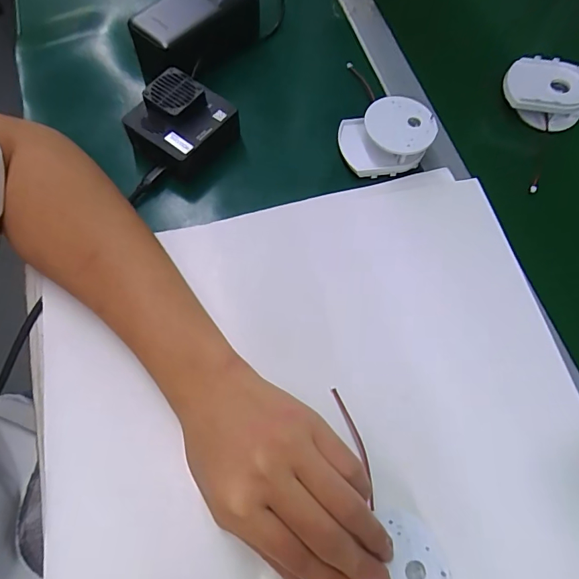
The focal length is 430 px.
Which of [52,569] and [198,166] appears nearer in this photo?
[52,569]

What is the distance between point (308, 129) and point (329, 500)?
0.344 metres

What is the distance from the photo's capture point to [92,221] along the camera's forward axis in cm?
30.3

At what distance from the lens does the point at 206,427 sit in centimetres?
25.2

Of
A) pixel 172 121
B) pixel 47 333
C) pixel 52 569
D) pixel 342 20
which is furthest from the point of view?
pixel 342 20

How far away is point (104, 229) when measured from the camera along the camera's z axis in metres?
0.303

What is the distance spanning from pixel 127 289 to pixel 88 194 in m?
0.078

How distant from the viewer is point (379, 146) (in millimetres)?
384

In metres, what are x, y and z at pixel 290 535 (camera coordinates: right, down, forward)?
(0.000, 0.127, 0.219)

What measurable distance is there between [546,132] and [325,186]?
0.793 ft

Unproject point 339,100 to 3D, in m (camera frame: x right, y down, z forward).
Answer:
(0.051, -0.194, 0.448)

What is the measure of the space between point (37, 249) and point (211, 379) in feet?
0.517

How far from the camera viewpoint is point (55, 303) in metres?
0.334

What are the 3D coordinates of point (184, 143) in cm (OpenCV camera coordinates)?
(-8.9, -12.3, 36.6)

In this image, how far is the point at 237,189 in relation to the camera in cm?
39.0

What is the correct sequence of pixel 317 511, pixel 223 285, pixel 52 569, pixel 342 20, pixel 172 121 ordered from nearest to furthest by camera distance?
1. pixel 317 511
2. pixel 52 569
3. pixel 172 121
4. pixel 223 285
5. pixel 342 20

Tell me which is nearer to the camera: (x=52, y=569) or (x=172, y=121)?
(x=52, y=569)

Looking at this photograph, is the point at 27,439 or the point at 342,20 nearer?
the point at 27,439

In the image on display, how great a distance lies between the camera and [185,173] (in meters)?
0.373

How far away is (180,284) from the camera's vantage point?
0.305 m

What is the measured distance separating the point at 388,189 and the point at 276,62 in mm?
190

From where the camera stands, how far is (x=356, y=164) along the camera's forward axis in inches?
15.38

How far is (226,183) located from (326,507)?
277 millimetres
